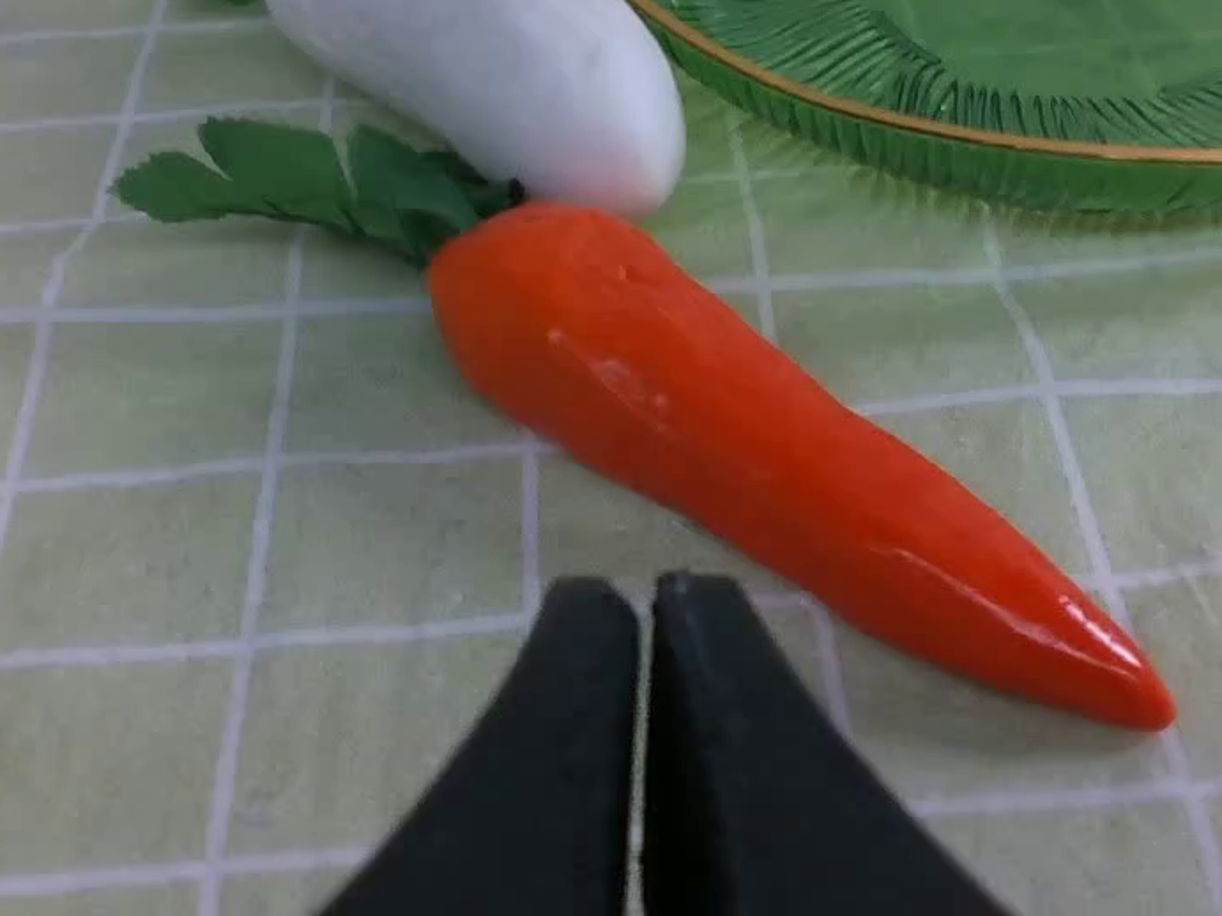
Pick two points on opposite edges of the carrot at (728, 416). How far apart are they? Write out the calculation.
Physical size ≈ 19.5 cm
Edge pixels: (217, 120), (1145, 657)
Apparent size = √((1145 − 217)² + (657 − 120)²) = 1072 px
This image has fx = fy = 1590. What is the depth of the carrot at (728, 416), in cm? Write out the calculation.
Distance from the camera = focal length × physical size / apparent size = 1590 × 19.5 / 1072 = 28.9 cm
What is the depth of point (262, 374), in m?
0.313
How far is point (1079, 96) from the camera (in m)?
0.369
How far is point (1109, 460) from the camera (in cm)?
28.5
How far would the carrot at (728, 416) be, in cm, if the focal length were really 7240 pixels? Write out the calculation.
Distance from the camera = focal length × physical size / apparent size = 7240 × 19.5 / 1072 = 131.7 cm
